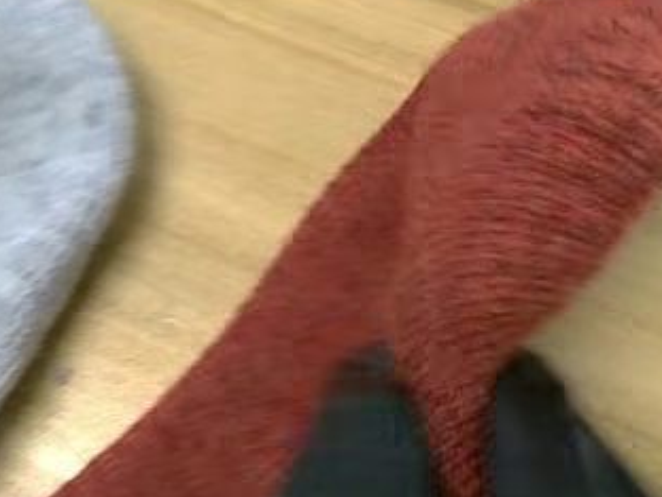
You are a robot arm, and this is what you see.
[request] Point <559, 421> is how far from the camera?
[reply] approx. 7.3 centimetres
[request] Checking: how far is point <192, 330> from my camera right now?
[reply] approx. 12.3 centimetres
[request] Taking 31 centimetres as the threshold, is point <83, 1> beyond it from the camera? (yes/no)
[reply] no
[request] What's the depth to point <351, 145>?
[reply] approx. 13.6 centimetres
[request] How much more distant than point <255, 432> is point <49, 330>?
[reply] approx. 2.3 centimetres
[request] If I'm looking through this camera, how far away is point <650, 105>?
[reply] approx. 8.5 centimetres
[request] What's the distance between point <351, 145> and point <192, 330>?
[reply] approx. 3.9 centimetres
